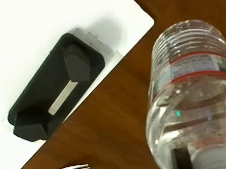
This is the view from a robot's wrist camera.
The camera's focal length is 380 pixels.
Measured along its longest side, the black stand at pixel [49, 80] is about 150 millimetres.
The black stand at pixel [49, 80] is roughly 63 millimetres across.
